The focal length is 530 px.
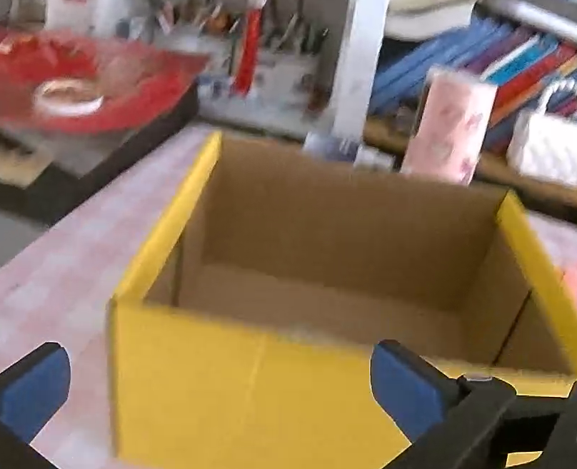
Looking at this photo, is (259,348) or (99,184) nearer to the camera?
(259,348)

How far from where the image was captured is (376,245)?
421 mm

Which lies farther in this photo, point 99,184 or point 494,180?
point 494,180

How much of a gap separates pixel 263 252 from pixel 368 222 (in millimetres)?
89

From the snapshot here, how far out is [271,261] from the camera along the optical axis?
0.438m

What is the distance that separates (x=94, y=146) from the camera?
0.510m

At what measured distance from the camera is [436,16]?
2.119 ft

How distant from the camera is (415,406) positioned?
11.3 centimetres

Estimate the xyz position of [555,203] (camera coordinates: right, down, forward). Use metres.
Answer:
(0.384, -0.042, 0.696)

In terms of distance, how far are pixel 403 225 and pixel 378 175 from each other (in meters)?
0.046

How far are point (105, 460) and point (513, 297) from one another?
0.280 meters

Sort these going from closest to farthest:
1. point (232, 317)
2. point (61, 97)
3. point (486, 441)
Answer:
1. point (486, 441)
2. point (232, 317)
3. point (61, 97)

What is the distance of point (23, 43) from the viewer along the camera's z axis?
2.228 feet

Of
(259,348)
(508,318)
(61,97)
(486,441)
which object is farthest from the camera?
(61,97)

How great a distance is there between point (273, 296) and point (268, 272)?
1.05 inches

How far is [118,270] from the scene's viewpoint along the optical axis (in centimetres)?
41.0

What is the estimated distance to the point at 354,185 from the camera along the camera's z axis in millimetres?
398

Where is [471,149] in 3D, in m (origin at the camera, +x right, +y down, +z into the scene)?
(0.206, -0.093, 0.565)

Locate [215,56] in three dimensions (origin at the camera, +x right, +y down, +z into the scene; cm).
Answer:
(-10.2, -25.6, 73.1)

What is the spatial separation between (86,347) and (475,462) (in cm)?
30.6

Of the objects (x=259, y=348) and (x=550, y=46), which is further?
(x=550, y=46)

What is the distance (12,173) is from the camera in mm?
491

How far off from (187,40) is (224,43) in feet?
0.221
